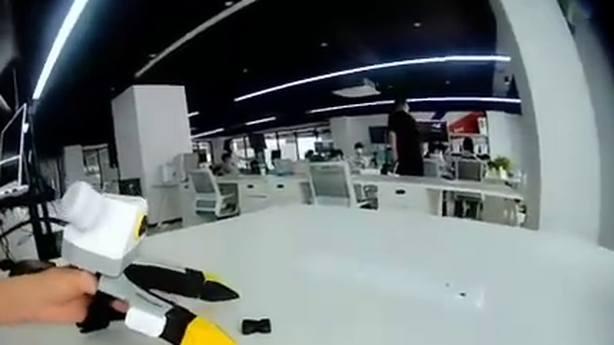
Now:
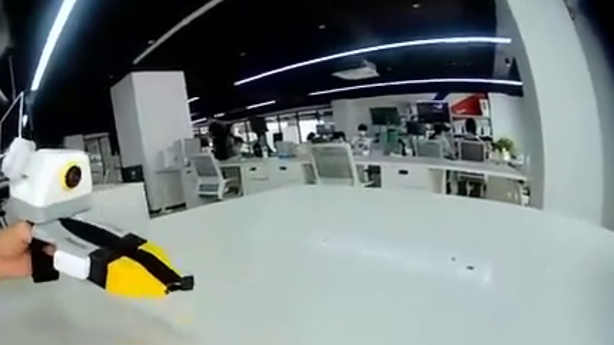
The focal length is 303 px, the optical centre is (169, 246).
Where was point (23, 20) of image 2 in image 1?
[28, 29]
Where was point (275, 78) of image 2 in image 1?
[275, 94]
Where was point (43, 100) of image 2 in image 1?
[45, 110]
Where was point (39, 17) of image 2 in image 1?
[44, 27]
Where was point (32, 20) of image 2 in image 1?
[37, 30]
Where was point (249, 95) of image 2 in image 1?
[249, 111]
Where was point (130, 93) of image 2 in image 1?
[131, 106]
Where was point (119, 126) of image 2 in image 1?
[119, 139]
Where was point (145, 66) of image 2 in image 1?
[146, 80]
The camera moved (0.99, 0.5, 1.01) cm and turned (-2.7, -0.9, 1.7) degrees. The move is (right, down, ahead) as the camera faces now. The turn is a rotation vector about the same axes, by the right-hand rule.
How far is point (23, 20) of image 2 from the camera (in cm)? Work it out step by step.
Same point in image 1: (28, 29)
Lens distortion: too large to triangulate
Depth ≈ 238.4 cm
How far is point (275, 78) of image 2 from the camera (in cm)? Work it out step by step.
Same point in image 1: (275, 94)
Lens distortion: too large to triangulate
Depth ≈ 483.3 cm
